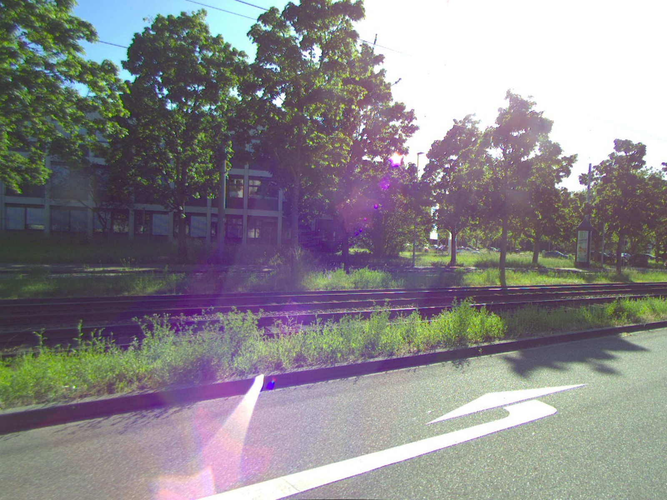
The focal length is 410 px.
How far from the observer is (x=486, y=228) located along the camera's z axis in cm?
4450

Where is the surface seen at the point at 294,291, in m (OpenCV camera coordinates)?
(-1.25, 1.29, 13.19)

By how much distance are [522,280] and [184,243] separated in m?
19.8

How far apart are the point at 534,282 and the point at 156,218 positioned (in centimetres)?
3526

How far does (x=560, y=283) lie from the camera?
18776 millimetres

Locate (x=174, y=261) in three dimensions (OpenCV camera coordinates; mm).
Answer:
(-9242, 625, 24129)

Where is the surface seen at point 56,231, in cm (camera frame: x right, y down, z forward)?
(-2196, -138, 3310)

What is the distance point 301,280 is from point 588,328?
898 cm

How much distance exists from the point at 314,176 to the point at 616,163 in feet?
65.5

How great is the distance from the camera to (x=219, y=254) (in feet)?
88.2

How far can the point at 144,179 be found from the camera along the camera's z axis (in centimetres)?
2641

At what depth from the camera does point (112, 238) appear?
33.2m

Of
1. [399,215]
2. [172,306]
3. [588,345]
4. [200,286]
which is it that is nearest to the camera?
[588,345]

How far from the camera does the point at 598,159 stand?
27536 mm

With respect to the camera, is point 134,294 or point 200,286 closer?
point 134,294

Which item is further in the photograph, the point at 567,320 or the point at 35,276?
the point at 35,276

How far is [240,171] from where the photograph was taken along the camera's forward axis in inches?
1678

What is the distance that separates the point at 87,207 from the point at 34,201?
444cm

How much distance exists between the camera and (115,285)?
451 inches

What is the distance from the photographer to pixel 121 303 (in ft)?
33.2

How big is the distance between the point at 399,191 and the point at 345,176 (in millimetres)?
4964

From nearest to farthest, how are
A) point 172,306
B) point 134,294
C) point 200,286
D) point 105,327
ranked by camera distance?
point 105,327 < point 172,306 < point 134,294 < point 200,286

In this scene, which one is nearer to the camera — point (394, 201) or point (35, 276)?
point (35, 276)
